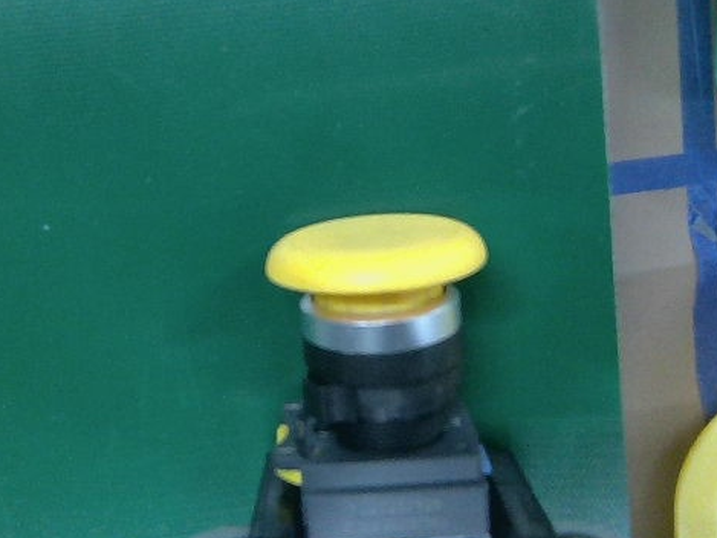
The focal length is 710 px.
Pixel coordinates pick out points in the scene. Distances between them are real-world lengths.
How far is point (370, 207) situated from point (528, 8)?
0.048 m

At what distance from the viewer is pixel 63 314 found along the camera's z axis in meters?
0.141

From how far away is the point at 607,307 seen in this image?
0.146 meters

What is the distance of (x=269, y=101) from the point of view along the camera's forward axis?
0.444ft

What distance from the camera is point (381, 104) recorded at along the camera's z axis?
0.136 metres

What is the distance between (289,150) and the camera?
137mm

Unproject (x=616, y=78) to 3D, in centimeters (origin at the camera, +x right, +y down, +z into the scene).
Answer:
(7.4, -5.5, 20.4)

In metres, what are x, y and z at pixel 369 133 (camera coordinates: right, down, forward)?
(0.002, -0.026, 0.137)

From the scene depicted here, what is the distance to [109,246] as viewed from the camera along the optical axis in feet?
0.455

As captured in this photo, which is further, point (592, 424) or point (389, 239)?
point (592, 424)

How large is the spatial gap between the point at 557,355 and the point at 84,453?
99mm

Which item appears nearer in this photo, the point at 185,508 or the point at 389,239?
the point at 389,239

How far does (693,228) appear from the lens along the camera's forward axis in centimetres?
21.5

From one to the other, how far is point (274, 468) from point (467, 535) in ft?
0.127

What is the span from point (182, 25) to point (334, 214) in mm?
46

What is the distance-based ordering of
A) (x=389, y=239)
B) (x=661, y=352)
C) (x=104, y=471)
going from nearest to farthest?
1. (x=389, y=239)
2. (x=104, y=471)
3. (x=661, y=352)

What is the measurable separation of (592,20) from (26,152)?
111 millimetres

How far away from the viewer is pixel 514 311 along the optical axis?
0.477 feet

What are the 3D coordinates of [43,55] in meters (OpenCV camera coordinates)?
(-0.060, -0.040, 0.131)

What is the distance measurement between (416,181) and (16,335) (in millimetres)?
85

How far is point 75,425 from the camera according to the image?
14.5 cm

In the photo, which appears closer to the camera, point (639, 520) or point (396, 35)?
point (396, 35)

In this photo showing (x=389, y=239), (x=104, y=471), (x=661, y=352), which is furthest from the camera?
(x=661, y=352)
